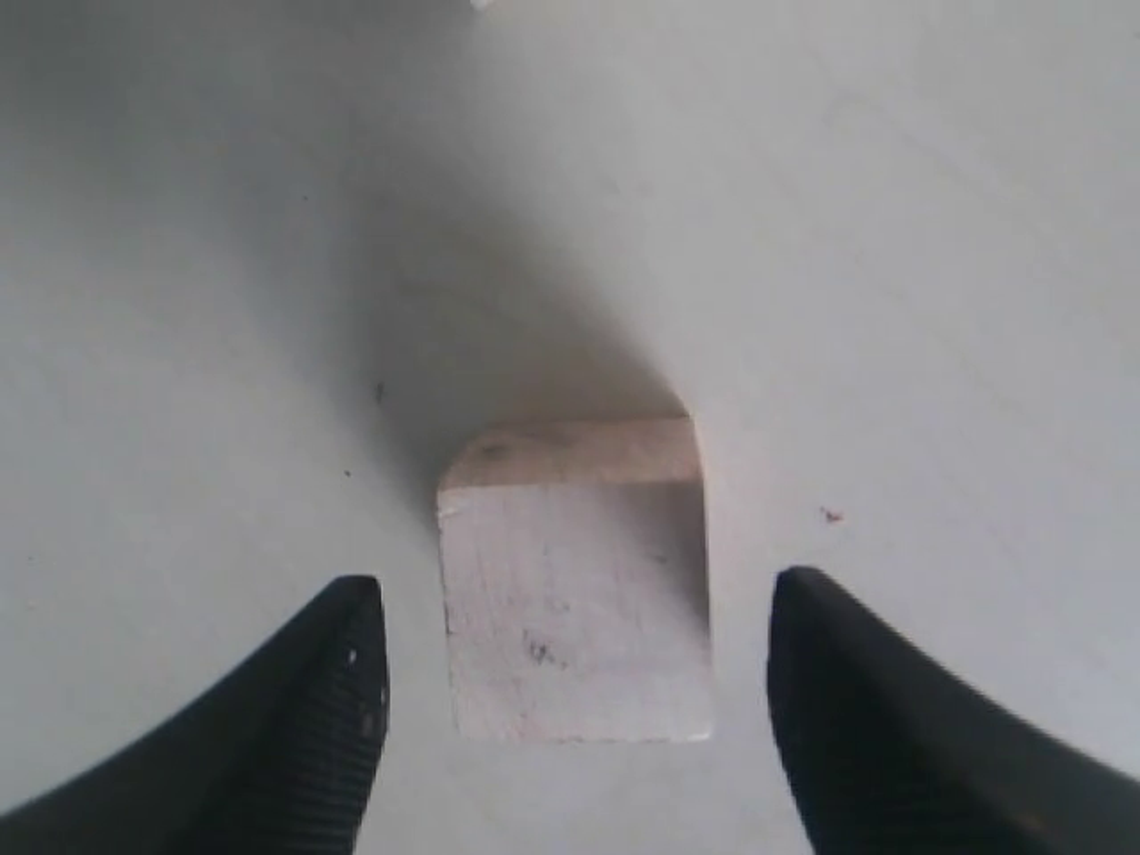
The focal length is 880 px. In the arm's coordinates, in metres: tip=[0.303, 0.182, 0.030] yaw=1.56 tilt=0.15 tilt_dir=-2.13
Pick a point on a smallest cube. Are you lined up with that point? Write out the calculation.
Smallest cube: at (581, 599)
Where the gripper would land: (583, 613)
Offset right in the picture ≈ -0.001 m
Offset up in the picture ≈ 0.002 m
Picture right, in the arm's axes = (cos(yaw), sin(yaw)) = (cos(1.56), sin(1.56)) = (0.011, 1.000)
Picture up, in the arm's axes = (-sin(yaw), cos(yaw)) = (-1.000, 0.011)
Move = offset right × picture right + offset up × picture up = -0.001 × (0.011, 1.000) + 0.002 × (-1.000, 0.011) = (-0.002, -0.001) m
New position = tip + move = (0.303, 0.182) + (-0.002, -0.001) = (0.301, 0.181) m
Length of the move = √((-0.002)² + (-0.001)²) = 0.002 m
Lined up (within 0.02 m)? 0.002 < 0.02, so yes
